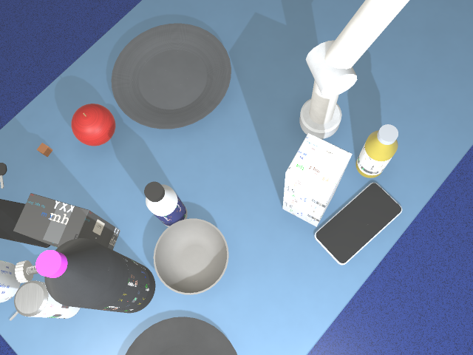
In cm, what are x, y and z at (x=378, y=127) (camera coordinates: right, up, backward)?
(27.6, 9.7, -85.6)

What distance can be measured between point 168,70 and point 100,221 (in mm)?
367

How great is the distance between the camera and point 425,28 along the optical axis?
0.92 m

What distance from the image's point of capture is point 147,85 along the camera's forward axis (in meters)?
0.92

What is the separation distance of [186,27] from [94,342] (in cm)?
64.8

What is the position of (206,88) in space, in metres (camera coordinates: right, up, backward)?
(-0.062, 0.183, -0.908)

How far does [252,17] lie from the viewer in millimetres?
963

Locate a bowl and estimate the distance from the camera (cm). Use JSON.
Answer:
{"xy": [191, 257], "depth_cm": 79.8}

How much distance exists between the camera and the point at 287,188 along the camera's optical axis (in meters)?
0.69

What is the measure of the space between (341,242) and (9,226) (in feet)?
2.04

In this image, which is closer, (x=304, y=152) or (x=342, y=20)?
(x=304, y=152)

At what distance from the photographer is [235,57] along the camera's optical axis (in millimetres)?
933

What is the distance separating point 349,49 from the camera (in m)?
0.63

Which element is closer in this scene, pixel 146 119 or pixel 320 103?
pixel 320 103

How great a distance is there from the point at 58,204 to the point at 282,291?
402mm

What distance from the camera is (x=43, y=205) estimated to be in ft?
2.28

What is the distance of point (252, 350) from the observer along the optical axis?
2.438ft

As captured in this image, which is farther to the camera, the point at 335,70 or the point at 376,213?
the point at 376,213

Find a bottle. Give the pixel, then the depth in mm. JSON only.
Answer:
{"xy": [164, 203], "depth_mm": 708}
